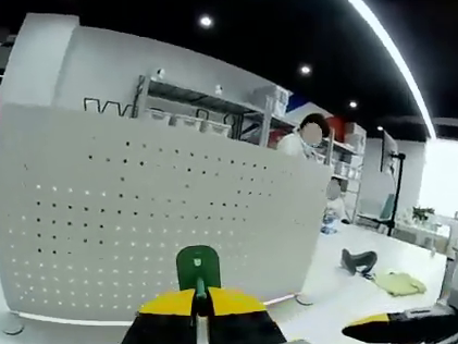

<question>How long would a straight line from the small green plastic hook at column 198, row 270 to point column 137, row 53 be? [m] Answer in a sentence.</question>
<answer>Measured in 3D, the distance from the small green plastic hook at column 198, row 270 to point column 137, row 53 is 3.009 meters.</answer>
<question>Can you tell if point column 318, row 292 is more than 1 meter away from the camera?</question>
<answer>Nope.</answer>
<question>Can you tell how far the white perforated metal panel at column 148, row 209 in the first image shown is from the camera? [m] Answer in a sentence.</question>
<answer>The white perforated metal panel at column 148, row 209 in the first image shown is at a depth of 0.338 meters.</answer>
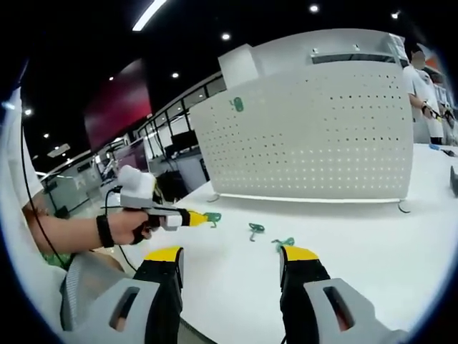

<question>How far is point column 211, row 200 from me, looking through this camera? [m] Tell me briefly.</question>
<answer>The camera depth at point column 211, row 200 is 0.603 meters.</answer>
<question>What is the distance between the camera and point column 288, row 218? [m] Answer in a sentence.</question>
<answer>Measured from the camera, point column 288, row 218 is 0.374 meters away.</answer>
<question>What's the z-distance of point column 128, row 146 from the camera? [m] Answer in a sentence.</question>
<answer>The estimated depth of point column 128, row 146 from the camera is 0.759 meters.</answer>
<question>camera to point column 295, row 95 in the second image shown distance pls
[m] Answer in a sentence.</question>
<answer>Relative to the camera, point column 295, row 95 in the second image shown sits at a depth of 0.312 meters.</answer>
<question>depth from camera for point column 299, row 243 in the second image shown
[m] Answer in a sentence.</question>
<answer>The distance between the lens and point column 299, row 243 in the second image shown is 0.281 meters.</answer>
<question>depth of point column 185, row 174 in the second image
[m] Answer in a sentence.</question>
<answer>Looking through the camera, point column 185, row 174 in the second image is about 2.570 meters away.</answer>
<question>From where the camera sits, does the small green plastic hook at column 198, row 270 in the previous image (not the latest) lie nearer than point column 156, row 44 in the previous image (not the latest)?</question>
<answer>Yep.</answer>
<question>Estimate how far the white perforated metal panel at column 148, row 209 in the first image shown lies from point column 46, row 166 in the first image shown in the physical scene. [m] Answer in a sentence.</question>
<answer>The estimated distance from the white perforated metal panel at column 148, row 209 in the first image shown to point column 46, row 166 in the first image shown is 0.172 meters.</answer>
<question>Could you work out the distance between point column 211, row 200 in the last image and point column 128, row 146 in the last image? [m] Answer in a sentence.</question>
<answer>Between point column 211, row 200 in the last image and point column 128, row 146 in the last image, the distance is 0.639 meters.</answer>
